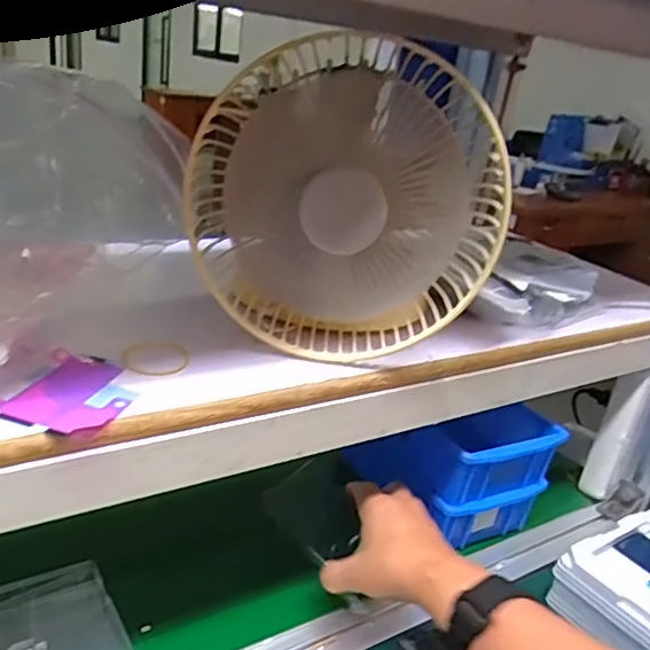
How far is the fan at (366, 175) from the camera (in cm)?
44.4
